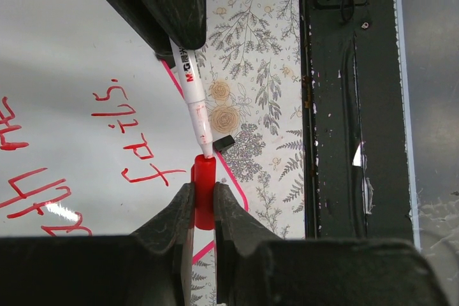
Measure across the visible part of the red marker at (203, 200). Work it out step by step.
Physical span ≈ 3.8 cm
Opposite edges: (203, 155), (203, 229)
Span in pixels = 229 - 155 = 74 px
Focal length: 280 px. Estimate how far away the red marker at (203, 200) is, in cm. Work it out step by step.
Distance = focal length × physical span / span in pixels = 280 × 3.8 / 74 = 14.4 cm
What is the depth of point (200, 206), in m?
0.139
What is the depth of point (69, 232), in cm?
21.8
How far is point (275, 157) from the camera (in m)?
0.379
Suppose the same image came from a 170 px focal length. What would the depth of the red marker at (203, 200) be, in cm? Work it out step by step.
Distance = focal length × physical span / span in pixels = 170 × 3.8 / 74 = 8.7 cm
